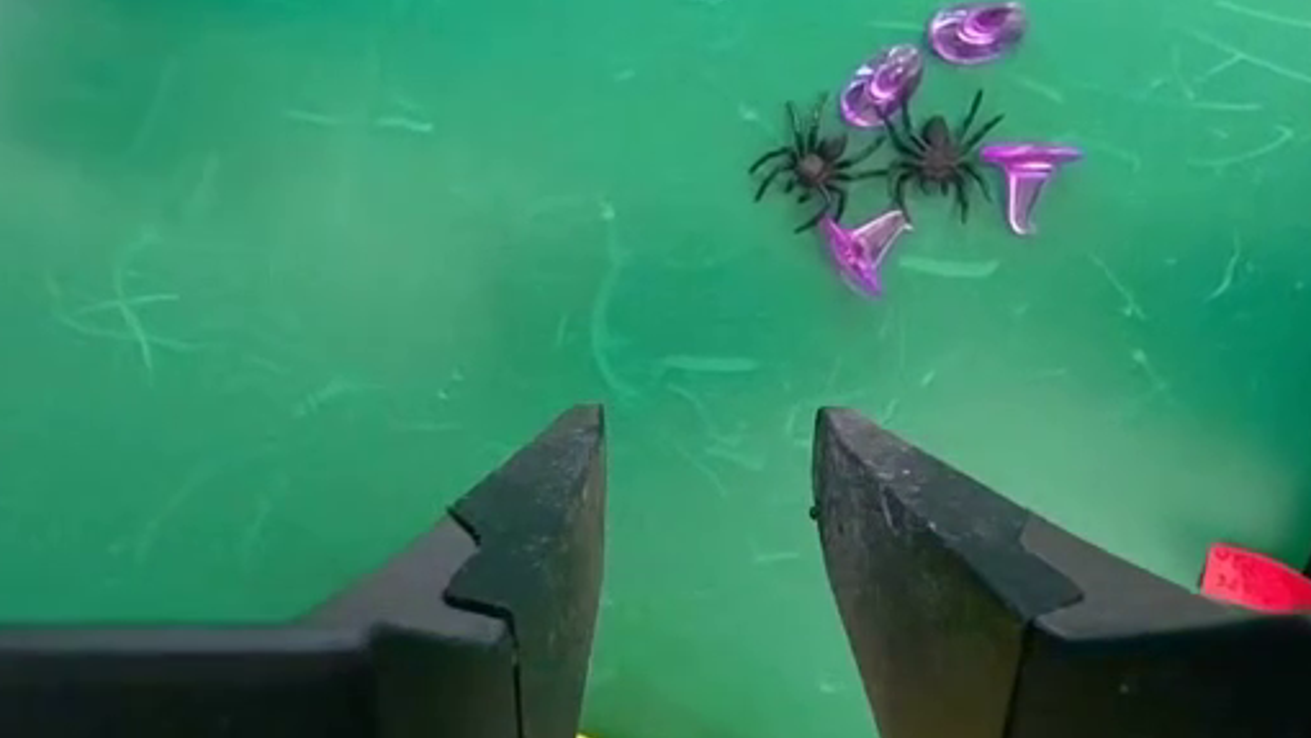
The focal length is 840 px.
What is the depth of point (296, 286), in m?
0.220
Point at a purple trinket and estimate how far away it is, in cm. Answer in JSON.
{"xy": [978, 29], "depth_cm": 20.7}
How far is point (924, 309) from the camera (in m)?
0.213
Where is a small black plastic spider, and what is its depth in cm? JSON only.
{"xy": [813, 165], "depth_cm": 21.1}
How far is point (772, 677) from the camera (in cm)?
22.2
